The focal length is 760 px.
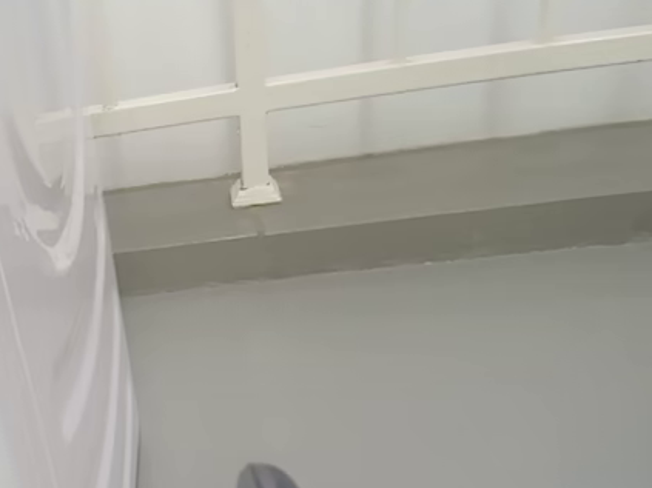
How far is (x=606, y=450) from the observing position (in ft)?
2.71

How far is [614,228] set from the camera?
1231mm

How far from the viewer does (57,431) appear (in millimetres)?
398

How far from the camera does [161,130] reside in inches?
50.40

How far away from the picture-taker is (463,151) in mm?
1411

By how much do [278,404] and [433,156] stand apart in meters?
0.64

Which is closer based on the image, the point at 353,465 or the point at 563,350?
the point at 353,465

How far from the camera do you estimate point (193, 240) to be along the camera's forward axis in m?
1.16

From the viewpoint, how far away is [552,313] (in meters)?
1.07

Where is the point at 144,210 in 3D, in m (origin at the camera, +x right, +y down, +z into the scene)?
(-0.290, -0.065, 1.267)

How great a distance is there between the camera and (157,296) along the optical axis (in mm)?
1152

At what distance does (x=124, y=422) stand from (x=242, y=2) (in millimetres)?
683

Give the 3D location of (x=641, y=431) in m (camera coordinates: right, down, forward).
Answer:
(0.300, 0.188, 0.850)

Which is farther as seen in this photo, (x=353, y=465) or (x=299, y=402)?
(x=299, y=402)

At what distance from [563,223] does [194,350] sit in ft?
1.77

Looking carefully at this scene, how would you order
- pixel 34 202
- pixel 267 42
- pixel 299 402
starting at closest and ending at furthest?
pixel 34 202, pixel 299 402, pixel 267 42

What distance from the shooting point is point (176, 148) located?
1.29 metres

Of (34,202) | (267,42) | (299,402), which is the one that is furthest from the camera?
(267,42)

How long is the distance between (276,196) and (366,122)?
0.770 ft

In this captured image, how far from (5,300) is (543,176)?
106.9 centimetres

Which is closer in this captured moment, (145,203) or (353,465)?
(353,465)

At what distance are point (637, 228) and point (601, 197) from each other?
0.07m

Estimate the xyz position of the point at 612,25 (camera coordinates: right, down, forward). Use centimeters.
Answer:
(36.8, -28.6, 130.0)
